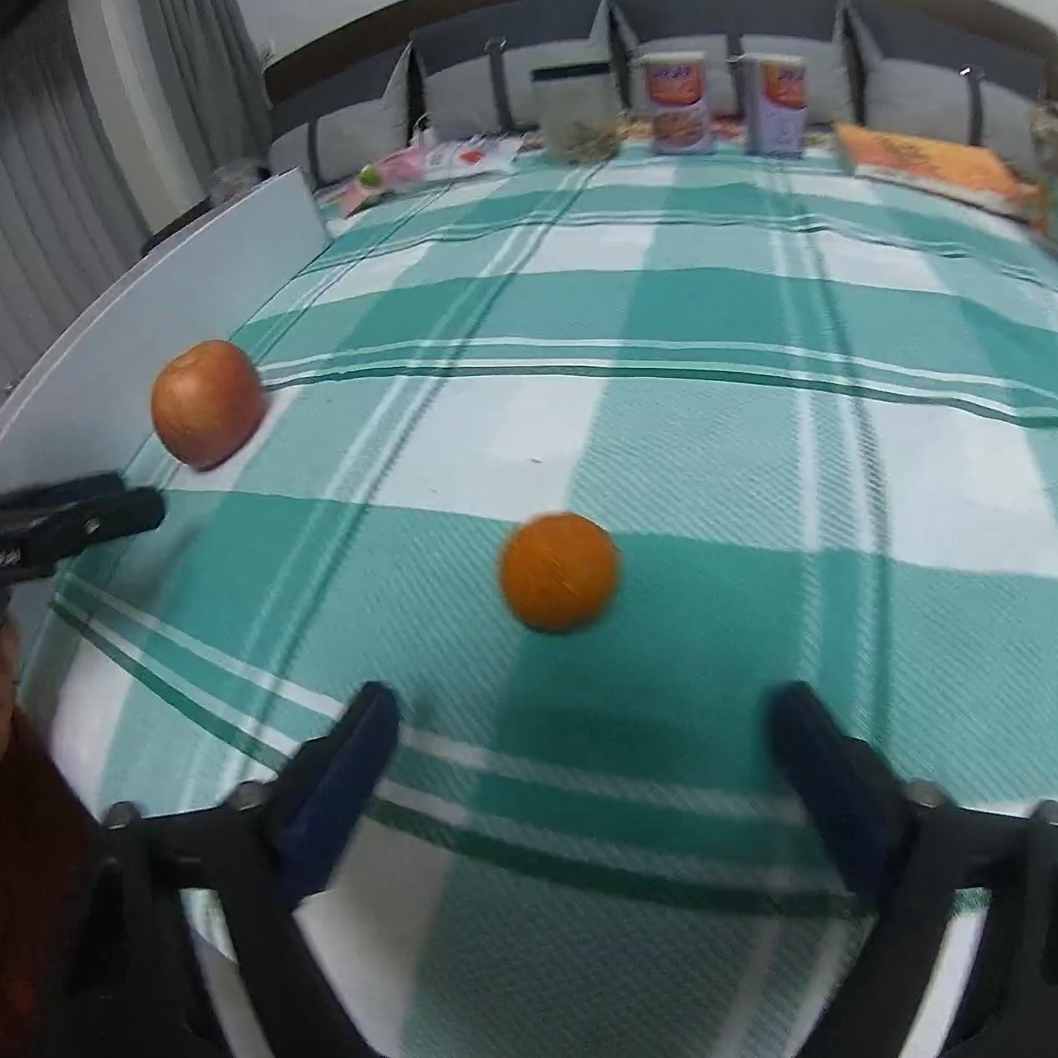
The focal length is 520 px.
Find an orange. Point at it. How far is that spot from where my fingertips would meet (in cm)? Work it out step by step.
Where the fingertips would meet: at (586, 688), depth ~ 12.9 cm
Orange: at (561, 572), depth ~ 12.7 cm
Forward = object depth - fingertip depth = 12.7 - 12.9 = -0.2 cm
Right of the fingertips ~ -0.6 cm
Down from the fingertips ~ -3.0 cm
Total distance = sqrt(forward**2 + right**2 + down**2) = sqrt((-0.2)**2 + (-0.6)**2 + (-3.0)**2) = 3.1 cm
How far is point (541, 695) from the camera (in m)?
0.130
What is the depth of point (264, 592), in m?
0.166
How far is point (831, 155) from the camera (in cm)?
39.7
